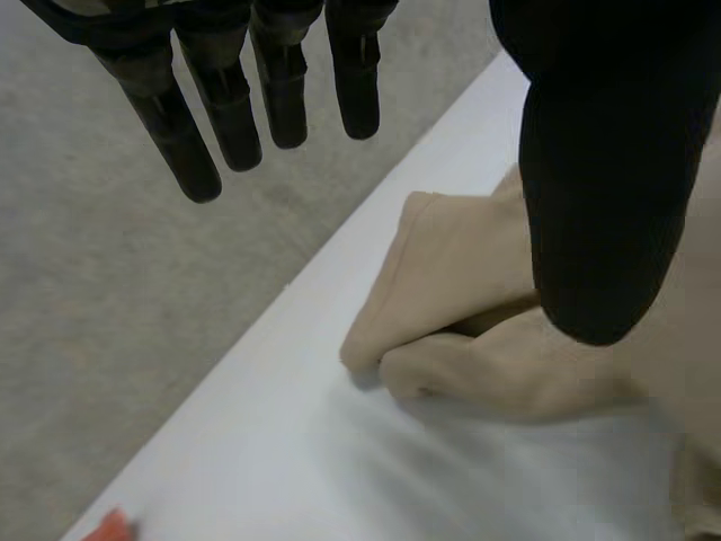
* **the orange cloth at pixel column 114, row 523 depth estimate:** 40.1 centimeters
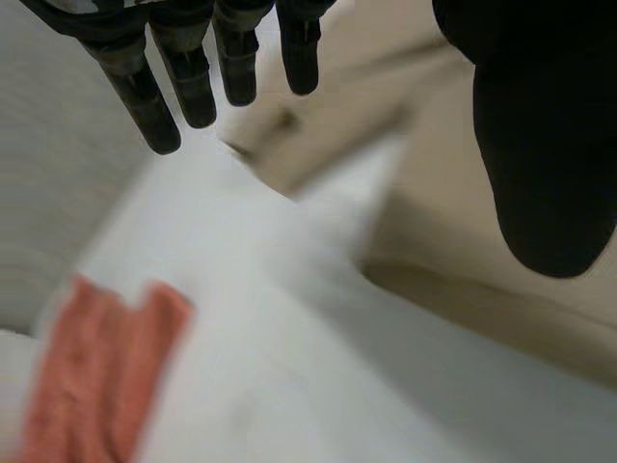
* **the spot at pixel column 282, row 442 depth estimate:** 24.0 centimeters
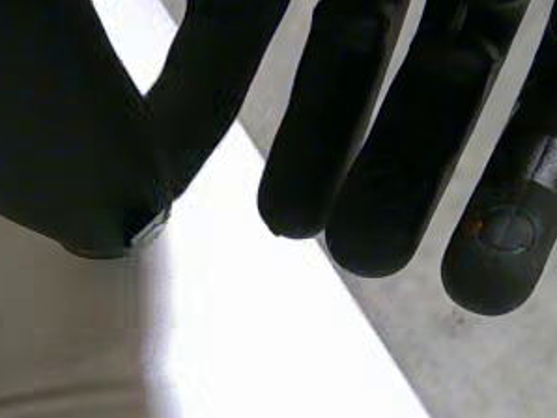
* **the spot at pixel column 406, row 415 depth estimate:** 65.1 centimeters
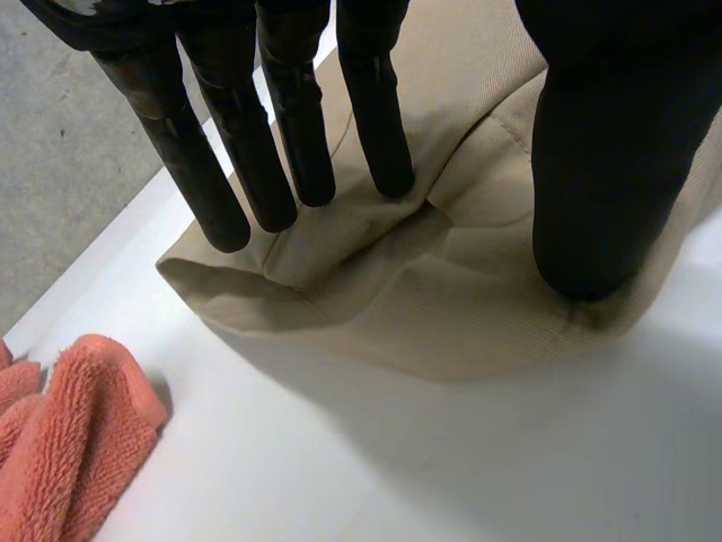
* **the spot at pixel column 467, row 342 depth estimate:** 12.1 centimeters
